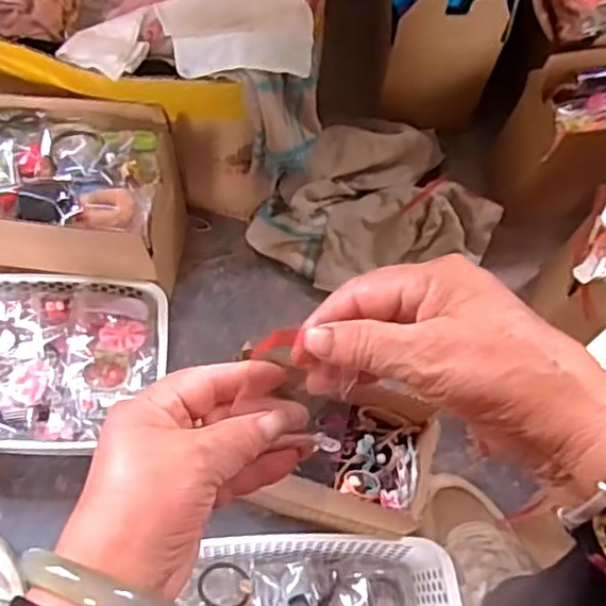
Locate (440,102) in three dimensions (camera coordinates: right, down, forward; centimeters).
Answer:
(17.3, -25.9, 94.1)

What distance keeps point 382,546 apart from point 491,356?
46.9 cm

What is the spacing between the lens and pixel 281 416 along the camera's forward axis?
1.061 ft

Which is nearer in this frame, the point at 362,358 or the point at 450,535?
the point at 362,358

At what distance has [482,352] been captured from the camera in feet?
0.907

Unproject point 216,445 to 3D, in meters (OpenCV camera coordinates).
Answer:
(-0.037, 0.061, 0.288)

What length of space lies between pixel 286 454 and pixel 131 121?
1.618 feet

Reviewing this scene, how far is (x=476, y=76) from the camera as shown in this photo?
90.7 centimetres

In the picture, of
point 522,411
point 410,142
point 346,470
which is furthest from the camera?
point 410,142

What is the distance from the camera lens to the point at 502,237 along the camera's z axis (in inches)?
36.26

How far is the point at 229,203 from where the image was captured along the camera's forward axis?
86.7 cm

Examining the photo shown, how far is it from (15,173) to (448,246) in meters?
0.503

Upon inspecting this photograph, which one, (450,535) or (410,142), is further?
(410,142)

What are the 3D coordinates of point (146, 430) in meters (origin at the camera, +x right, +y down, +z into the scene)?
(-0.066, 0.054, 0.284)

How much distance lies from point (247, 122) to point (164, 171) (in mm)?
101

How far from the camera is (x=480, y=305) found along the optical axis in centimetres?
28.4

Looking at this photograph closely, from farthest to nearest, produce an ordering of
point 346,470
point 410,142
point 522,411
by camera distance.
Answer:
point 410,142 > point 346,470 > point 522,411

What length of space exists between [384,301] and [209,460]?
0.335 feet

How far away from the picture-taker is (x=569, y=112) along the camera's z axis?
83.8 cm

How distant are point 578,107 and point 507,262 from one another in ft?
0.636

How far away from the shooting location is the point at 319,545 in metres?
0.708

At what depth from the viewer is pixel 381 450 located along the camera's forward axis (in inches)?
28.35

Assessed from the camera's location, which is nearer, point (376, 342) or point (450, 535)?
point (376, 342)
